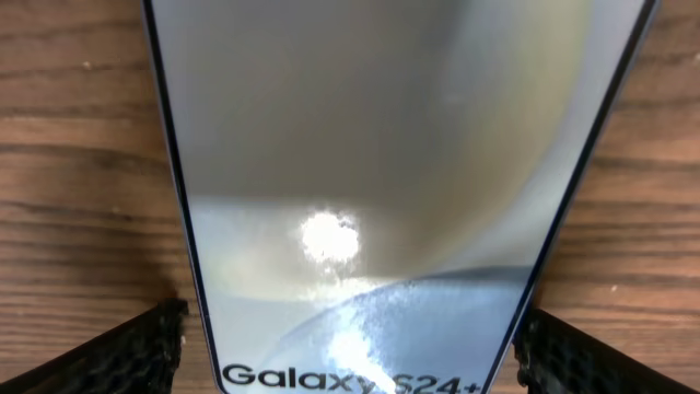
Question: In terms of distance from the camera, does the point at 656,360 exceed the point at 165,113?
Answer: Yes.

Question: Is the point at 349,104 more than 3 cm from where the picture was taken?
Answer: Yes.

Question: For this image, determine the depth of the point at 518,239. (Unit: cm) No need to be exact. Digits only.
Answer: 7

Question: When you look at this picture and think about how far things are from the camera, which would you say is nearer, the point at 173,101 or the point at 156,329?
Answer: point at 173,101

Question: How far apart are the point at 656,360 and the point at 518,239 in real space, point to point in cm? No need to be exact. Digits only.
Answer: 7

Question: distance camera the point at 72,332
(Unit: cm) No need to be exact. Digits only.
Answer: 10

